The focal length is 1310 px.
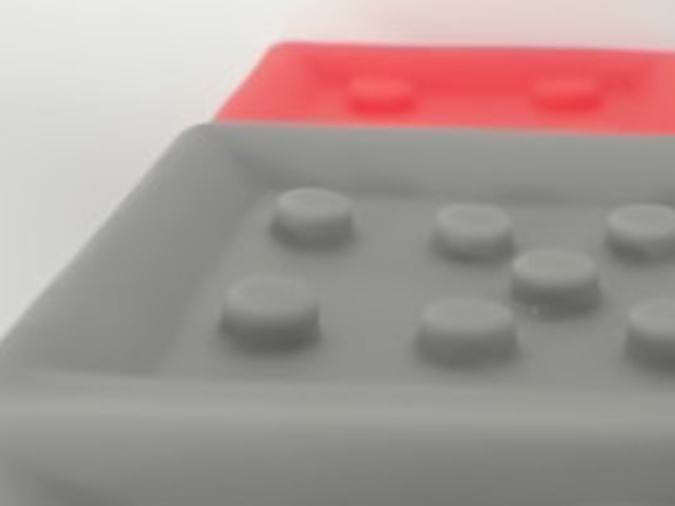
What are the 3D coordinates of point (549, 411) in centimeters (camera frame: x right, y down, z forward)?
(1.1, 0.8, 7.0)

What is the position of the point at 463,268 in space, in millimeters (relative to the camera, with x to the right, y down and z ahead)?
(9, 1, 89)

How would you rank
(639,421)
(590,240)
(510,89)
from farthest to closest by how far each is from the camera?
(510,89)
(590,240)
(639,421)

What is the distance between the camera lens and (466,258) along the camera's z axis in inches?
3.54

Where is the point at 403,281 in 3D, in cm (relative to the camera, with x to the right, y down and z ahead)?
(0.4, 0.2, 8.7)

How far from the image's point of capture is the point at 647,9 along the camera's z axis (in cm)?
16.2

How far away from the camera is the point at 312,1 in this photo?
0.546ft

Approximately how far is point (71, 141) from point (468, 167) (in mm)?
82

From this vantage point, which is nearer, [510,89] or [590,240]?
[590,240]

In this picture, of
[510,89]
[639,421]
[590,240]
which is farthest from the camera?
[510,89]

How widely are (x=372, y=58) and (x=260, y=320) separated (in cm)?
9.1

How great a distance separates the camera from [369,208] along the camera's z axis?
101 millimetres

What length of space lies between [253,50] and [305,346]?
97mm

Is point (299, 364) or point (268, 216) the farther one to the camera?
point (268, 216)

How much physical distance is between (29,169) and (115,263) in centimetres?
9.7

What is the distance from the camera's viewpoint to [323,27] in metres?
0.167

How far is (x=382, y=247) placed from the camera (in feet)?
0.305

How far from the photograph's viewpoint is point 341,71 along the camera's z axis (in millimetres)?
159

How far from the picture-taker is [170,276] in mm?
86

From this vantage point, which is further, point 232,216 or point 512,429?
point 232,216

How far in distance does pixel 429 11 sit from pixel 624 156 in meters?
0.062

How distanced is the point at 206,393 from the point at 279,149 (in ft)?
0.136

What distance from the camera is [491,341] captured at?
77mm
